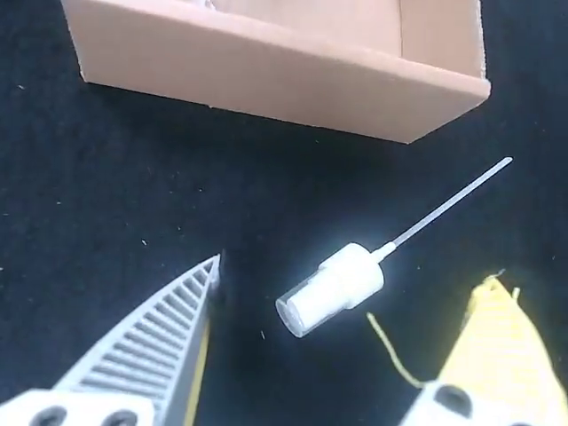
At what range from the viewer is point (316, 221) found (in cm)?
18.3

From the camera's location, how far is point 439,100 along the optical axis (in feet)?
0.546

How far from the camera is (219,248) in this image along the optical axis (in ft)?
0.548

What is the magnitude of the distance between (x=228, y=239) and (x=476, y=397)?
0.112 m

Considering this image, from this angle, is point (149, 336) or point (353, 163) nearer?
point (149, 336)

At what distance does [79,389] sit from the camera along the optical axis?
0.078 metres

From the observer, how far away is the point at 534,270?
0.212m

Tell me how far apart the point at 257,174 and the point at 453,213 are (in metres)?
0.104

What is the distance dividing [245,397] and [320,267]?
59 mm

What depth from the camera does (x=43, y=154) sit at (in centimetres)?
15.6

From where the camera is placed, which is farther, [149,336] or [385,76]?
[385,76]

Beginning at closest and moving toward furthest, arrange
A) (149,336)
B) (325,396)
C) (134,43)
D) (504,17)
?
(149,336) → (134,43) → (325,396) → (504,17)

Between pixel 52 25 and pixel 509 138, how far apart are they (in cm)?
23.7

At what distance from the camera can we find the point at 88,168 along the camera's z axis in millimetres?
160

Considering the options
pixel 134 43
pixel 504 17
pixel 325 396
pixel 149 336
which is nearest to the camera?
pixel 149 336

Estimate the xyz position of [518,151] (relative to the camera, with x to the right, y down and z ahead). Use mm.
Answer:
(138, -32, 229)

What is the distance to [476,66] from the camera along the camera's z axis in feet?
0.563

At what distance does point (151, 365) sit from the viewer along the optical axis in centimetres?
8.8

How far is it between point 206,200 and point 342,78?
0.240 ft

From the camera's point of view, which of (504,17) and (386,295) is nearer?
(386,295)

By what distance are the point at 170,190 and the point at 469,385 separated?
127 millimetres

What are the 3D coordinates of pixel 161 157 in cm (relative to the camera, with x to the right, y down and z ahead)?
(-4.8, -2.1, 16.9)

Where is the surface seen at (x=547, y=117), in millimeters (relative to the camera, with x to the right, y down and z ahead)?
(163, -54, 241)
